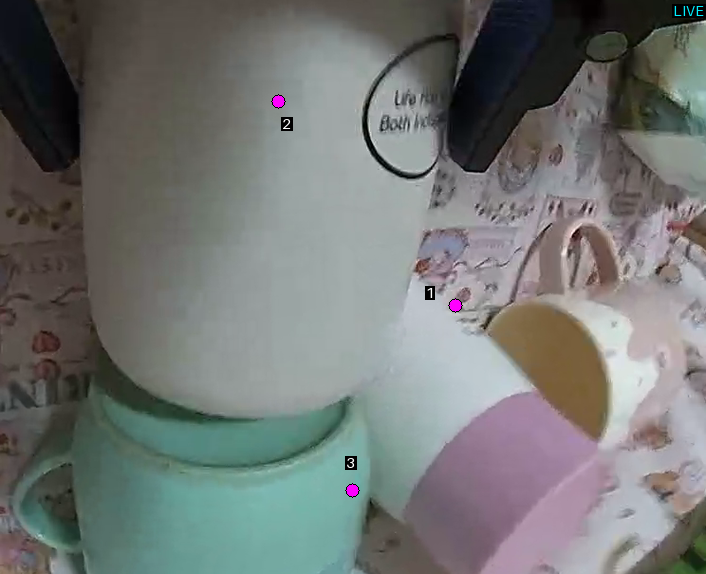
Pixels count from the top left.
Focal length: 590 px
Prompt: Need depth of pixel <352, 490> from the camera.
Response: Maybe 145 millimetres.

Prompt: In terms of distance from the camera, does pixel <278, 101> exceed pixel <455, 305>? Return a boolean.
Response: false

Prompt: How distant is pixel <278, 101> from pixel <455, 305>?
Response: Just about 191 millimetres.

